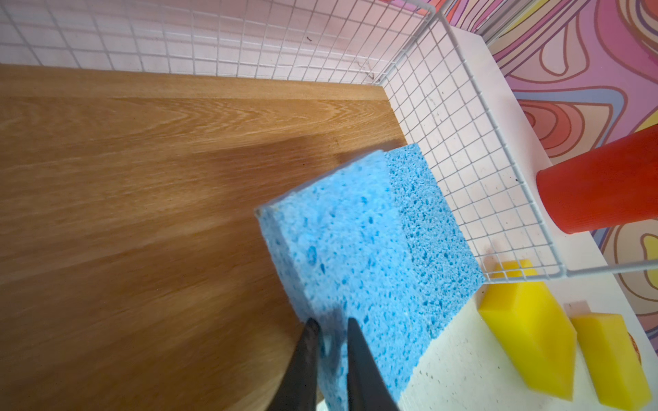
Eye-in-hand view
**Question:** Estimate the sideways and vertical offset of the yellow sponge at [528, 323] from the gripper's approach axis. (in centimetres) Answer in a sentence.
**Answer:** In the gripper frame, pointing the fingers straight at the yellow sponge at [528, 323] calls for a shift of 16.9 cm right and 8.6 cm down.

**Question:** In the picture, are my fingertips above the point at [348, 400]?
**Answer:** Yes.

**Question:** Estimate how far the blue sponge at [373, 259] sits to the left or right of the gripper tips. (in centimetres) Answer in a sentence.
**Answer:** Seen from the wrist camera, the blue sponge at [373, 259] is offset from the fingertips by 2.3 cm right.

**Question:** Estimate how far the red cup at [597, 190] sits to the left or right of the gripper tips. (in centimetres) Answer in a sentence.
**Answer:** Seen from the wrist camera, the red cup at [597, 190] is offset from the fingertips by 36.6 cm right.

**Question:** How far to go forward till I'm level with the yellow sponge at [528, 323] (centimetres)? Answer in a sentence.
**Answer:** The yellow sponge at [528, 323] lies ahead of the gripper tips, along the gripper axis, by 6.8 cm.

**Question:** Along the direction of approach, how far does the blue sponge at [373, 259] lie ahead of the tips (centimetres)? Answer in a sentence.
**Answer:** Along the tool axis, the blue sponge at [373, 259] sits beyond the tool tip by 3.3 cm.

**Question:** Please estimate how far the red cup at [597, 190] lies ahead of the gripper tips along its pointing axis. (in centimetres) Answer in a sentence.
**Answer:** Looking down the gripper's axis, the fingertips are behind the red cup at [597, 190] by 22.0 cm.

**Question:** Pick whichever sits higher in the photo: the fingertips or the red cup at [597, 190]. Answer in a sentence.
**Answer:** In the photo, the red cup at [597, 190] appears higher than the fingertips.

